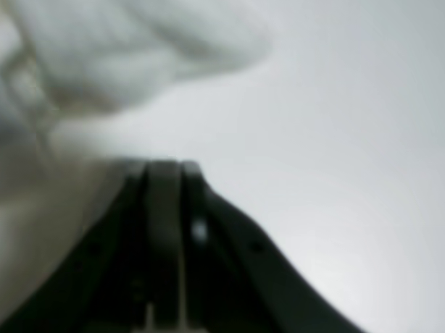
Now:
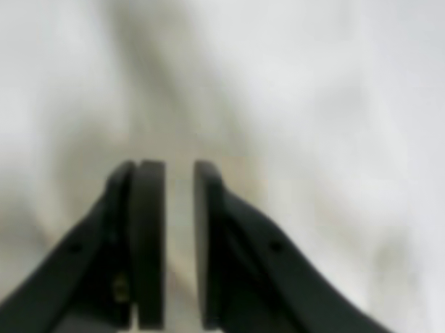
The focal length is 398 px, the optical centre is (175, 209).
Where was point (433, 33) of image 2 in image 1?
out of view
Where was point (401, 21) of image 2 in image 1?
out of view
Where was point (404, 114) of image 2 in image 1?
out of view
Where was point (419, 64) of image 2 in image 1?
out of view
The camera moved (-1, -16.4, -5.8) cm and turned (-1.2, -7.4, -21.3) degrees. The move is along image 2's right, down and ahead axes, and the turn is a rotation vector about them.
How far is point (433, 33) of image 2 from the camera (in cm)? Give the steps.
Same point in image 1: out of view, so can't triangulate
Depth ≈ 16.3 cm
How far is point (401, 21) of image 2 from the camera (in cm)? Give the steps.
Same point in image 1: out of view, so can't triangulate
Depth ≈ 16.5 cm
